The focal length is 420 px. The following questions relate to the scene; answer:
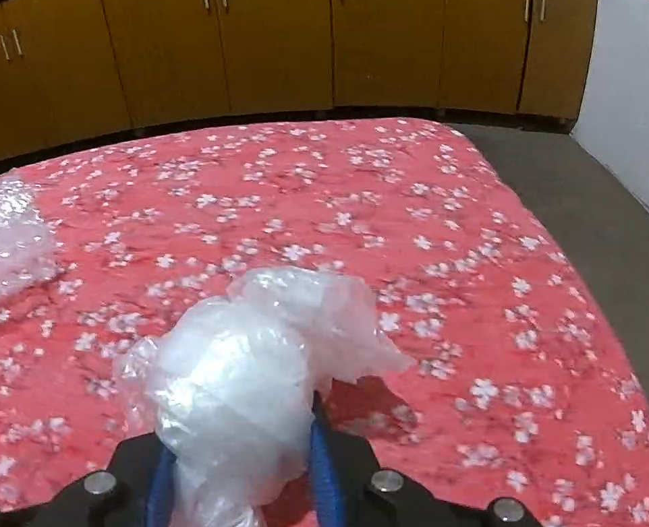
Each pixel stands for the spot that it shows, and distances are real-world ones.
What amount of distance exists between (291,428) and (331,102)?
150.7cm

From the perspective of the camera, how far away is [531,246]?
212 mm

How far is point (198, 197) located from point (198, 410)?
0.587 feet

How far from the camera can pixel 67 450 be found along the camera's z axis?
11.8cm

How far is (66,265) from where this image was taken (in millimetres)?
194

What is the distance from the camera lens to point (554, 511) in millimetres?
109

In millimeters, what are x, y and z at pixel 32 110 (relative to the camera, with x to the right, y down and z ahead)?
(-1063, -622, 1208)

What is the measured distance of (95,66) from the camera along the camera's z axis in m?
1.176

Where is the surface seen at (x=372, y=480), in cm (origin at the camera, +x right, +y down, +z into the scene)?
(1.1, 4.2, 7.3)

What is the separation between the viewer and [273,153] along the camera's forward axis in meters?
0.281

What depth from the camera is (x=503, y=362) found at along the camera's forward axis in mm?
157

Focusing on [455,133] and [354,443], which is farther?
[455,133]

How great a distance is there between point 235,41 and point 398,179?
1248 mm

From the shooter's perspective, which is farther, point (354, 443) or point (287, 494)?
point (287, 494)

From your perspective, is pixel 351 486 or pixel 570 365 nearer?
pixel 351 486

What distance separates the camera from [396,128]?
0.317 meters

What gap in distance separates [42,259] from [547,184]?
1453mm

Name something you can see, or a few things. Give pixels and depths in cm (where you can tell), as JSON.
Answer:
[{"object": "bedspread", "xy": [381, 213], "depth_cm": 22.8}, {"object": "bunched clear plastic bag", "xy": [246, 362]}]
